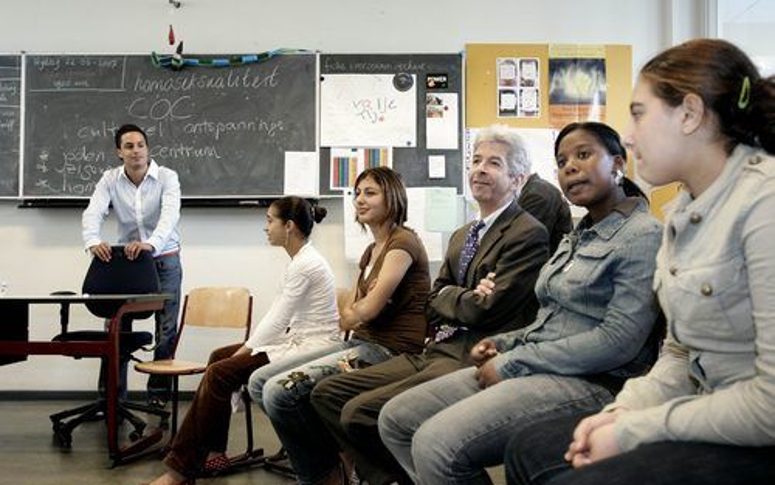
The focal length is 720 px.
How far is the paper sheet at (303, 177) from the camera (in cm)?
458.2
